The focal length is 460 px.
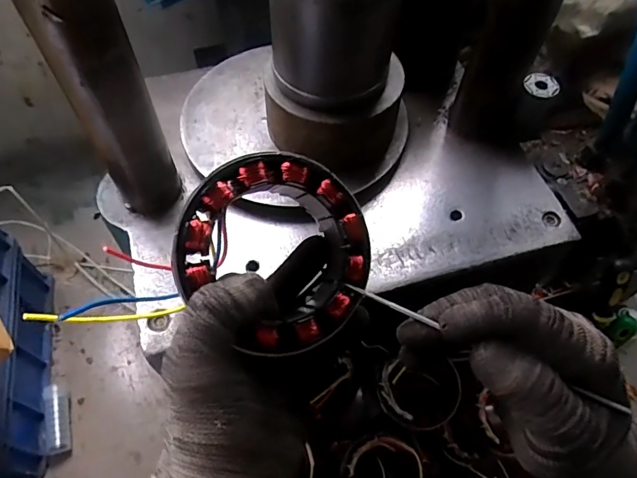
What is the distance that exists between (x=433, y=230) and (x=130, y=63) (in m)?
0.33

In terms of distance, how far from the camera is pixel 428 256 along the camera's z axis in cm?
47.6

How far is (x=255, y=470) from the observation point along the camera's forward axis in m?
0.23

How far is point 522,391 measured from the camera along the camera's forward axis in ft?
0.74

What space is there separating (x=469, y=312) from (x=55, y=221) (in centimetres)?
99.6

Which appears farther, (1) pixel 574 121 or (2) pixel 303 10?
(1) pixel 574 121

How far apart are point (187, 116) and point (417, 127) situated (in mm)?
277

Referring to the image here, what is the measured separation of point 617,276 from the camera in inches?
24.54

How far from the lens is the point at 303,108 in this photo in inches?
18.00

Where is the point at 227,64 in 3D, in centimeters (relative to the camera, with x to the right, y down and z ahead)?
(-11.7, -22.5, 59.5)

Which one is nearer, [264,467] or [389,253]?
[264,467]

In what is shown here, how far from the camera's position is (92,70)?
1.171ft

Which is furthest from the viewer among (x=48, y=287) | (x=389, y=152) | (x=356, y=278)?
(x=48, y=287)

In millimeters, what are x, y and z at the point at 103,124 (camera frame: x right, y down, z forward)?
(-185, -99, 397)

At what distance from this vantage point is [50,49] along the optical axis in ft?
1.09

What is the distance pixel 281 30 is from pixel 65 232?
0.79 m

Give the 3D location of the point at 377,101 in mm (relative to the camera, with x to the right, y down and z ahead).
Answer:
(60, -139, 467)

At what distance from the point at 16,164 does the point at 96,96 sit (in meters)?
0.84

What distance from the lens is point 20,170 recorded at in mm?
1048

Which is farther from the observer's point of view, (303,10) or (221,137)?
(221,137)

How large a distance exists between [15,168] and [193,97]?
720 millimetres

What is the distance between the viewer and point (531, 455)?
0.24 m

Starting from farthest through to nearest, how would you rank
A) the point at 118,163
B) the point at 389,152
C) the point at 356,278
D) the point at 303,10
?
the point at 389,152
the point at 118,163
the point at 303,10
the point at 356,278
